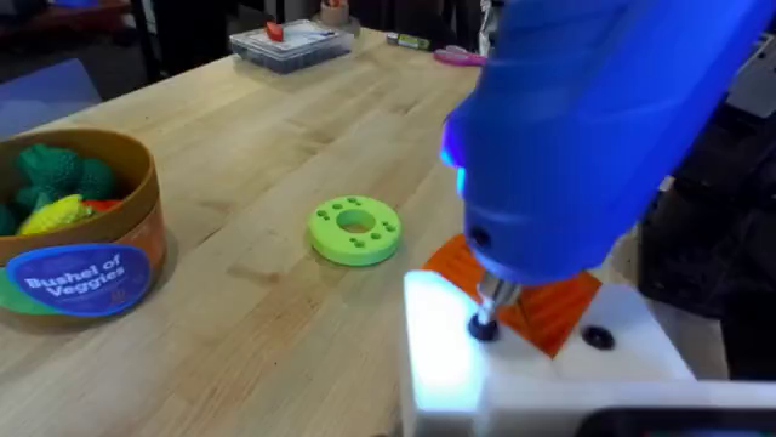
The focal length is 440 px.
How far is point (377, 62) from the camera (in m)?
0.84
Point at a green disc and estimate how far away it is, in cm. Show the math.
Location: (354, 223)
Endpoints: (309, 230), (400, 230)
Size in pixels = 400 - 309 = 91 px
Actual size ≈ 8.5 cm
Depth = focal length × actual size / size in pixels = 440 × 8.5 / 91 = 41.1 cm
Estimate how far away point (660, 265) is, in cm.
41.7
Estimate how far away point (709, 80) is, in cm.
7.8
